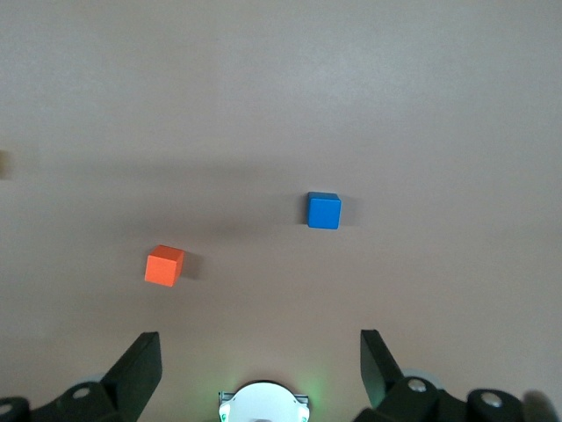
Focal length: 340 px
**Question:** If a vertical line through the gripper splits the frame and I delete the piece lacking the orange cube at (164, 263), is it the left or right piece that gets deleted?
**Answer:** right

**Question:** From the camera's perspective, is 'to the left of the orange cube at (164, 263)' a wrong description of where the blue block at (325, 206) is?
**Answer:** yes

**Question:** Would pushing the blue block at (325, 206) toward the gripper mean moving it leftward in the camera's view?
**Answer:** yes

